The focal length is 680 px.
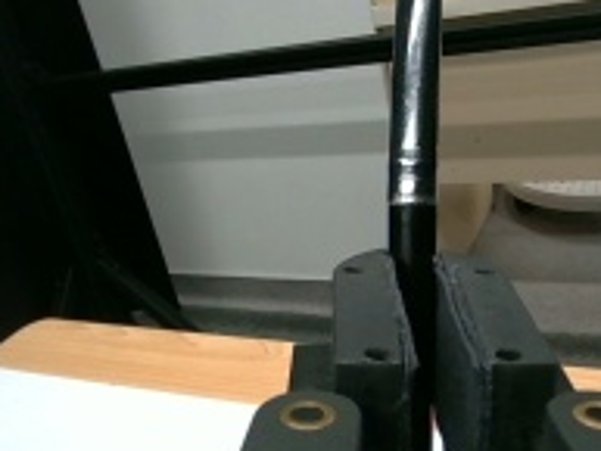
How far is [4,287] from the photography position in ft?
5.079

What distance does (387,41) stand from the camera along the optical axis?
41.31 inches

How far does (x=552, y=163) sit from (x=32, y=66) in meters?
1.088

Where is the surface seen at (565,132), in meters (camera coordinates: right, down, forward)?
(0.519, -0.183, 1.300)

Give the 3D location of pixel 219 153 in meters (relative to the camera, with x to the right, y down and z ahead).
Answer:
(-0.191, -0.170, 1.662)

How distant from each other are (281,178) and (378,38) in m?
0.608

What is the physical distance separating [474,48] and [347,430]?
100.3 centimetres

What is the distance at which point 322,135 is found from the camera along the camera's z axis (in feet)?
4.971

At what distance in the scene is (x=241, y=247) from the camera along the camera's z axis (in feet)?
5.797

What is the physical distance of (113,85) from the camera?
4.409ft

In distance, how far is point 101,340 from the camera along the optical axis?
612mm

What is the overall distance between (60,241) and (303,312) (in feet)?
1.957

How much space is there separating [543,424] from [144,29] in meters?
1.612

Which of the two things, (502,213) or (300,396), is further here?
(502,213)

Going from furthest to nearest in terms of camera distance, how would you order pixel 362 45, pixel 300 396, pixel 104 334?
pixel 362 45
pixel 104 334
pixel 300 396

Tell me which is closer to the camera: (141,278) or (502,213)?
(141,278)

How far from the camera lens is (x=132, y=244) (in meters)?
1.688

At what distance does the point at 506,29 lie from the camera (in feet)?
3.172

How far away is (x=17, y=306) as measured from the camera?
157.4 centimetres

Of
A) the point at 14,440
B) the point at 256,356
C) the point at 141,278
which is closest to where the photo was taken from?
the point at 14,440

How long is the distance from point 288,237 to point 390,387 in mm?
1610

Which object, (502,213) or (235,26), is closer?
(235,26)

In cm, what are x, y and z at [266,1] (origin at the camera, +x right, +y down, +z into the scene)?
(-6.6, -45.1, 140.3)
